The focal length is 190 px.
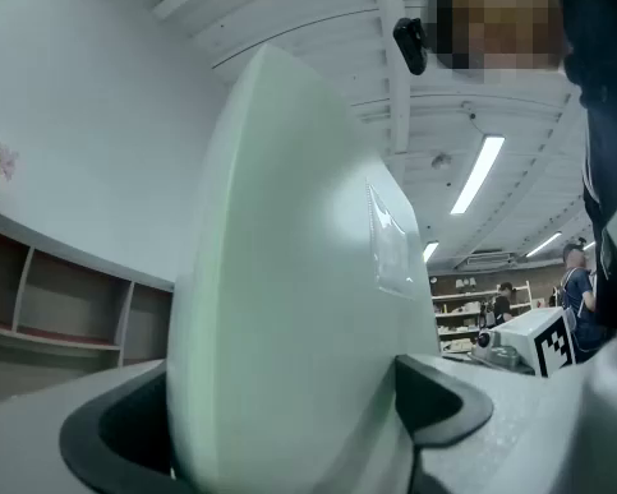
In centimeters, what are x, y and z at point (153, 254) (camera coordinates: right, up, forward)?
(-64.3, -1.8, 66.4)

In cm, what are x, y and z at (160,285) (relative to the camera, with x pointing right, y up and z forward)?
(-61.9, -14.9, 66.4)

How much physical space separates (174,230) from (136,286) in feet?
1.059

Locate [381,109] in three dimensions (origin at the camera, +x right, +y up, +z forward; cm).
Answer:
(70.8, 133.3, 163.4)

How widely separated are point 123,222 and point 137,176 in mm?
221

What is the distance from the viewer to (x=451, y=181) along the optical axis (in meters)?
2.498

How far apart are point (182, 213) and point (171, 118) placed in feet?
1.838

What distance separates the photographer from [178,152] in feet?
2.812

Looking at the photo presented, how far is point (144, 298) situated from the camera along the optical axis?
1.943 feet

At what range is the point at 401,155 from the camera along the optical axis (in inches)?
76.37

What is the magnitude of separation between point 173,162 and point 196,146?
24.7 cm

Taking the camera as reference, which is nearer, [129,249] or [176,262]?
[129,249]

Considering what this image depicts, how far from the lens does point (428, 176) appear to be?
8.111ft

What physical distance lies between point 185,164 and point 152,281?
661mm

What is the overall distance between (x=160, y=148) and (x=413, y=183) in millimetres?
2931

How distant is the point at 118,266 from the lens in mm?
502

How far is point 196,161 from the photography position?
986 millimetres

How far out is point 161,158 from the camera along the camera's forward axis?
751 millimetres

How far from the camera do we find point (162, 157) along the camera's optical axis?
0.759 m
